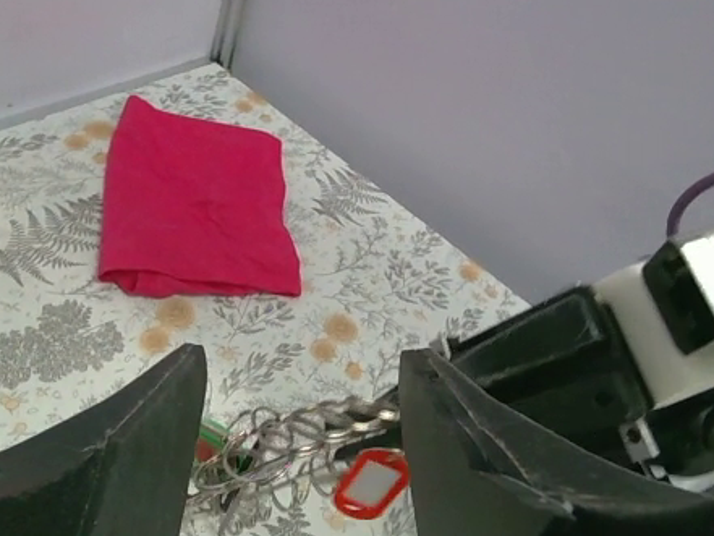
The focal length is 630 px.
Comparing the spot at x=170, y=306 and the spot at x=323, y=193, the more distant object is the spot at x=323, y=193.
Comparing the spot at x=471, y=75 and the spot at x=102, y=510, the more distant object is the spot at x=471, y=75.
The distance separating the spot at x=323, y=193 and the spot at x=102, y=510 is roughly 31.1 inches.
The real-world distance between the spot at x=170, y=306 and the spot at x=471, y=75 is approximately 18.5 inches.
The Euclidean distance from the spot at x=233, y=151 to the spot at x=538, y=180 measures 15.6 inches.
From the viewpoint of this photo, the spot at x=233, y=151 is 32.6 inches away.
